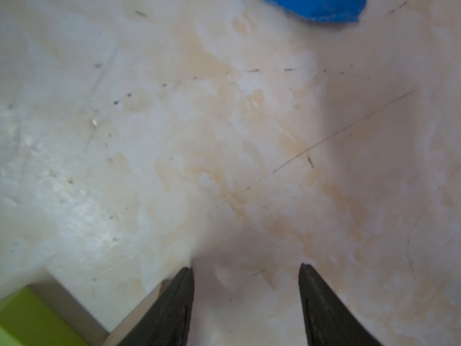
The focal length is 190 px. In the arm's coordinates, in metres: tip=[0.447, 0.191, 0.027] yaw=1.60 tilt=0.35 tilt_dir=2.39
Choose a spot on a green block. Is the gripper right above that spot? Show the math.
Green block: pixel (18, 321)
Spot straight below the gripper: (241, 261)
Error right in the picture ≈ -0.092 m
Error up in the picture ≈ -0.002 m
Picture right, in the arm's axes = (cos(yaw), sin(yaw)) = (cos(1.60), sin(1.60)) = (-0.029, 1.000)
Picture up, in the arm's axes = (-sin(yaw), cos(yaw)) = (-1.000, -0.029)
Move = error right × picture right + error up × picture up = -0.092 × (-0.029, 1.000) + (-0.002) × (-1.000, -0.029) = (0.005, -0.092) m
Goal = tip + move = (0.447, 0.191) + (0.005, -0.092) = (0.452, 0.099) m
Length of the move = √(0.005² + (-0.092)²) = 0.092 m
Lined up (within 0.02 m)? 0.092 ≥ 0.02, so no
